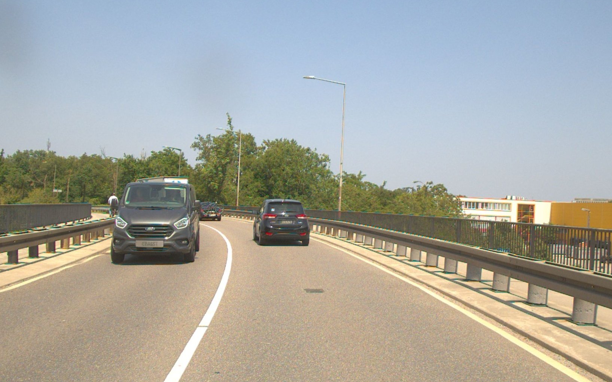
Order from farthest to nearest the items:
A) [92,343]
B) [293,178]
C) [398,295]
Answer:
[293,178], [398,295], [92,343]

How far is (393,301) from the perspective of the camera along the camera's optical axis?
941cm

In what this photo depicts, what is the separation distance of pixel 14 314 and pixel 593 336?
24.3ft

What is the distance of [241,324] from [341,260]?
27.5 feet

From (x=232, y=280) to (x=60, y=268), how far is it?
4.43 meters

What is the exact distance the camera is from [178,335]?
6919 mm

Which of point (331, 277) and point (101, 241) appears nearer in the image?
point (331, 277)

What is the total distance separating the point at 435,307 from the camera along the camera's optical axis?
8.82 metres

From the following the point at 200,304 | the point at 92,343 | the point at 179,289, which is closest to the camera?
the point at 92,343

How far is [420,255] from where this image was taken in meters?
15.1

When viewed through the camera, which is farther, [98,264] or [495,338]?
[98,264]

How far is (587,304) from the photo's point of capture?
23.7 feet

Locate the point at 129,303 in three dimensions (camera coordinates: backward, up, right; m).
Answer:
(-9.15, -1.62, -2.66)

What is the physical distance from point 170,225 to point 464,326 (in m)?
9.75

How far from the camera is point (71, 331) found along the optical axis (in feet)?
23.5

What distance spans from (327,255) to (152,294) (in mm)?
7900

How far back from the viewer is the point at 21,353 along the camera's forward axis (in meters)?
6.17

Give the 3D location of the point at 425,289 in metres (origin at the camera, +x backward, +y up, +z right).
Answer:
(-10.55, -1.65, 2.09)

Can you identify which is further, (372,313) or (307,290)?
(307,290)

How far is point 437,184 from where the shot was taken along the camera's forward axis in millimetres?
76517

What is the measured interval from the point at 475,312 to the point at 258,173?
62504mm

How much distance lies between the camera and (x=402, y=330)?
726 cm

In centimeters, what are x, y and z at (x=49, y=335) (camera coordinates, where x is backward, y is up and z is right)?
(-699, -159, -294)
